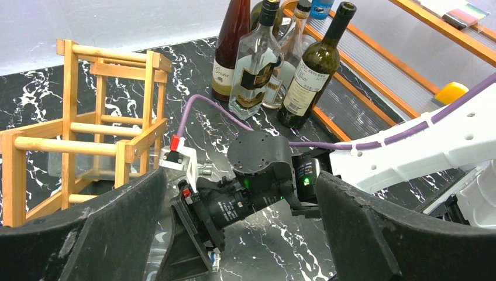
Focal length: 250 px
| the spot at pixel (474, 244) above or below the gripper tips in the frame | below |
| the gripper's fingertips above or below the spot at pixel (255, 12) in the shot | below |
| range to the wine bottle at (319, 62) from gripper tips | 40.3 cm |
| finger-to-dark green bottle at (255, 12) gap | 42.6 cm |
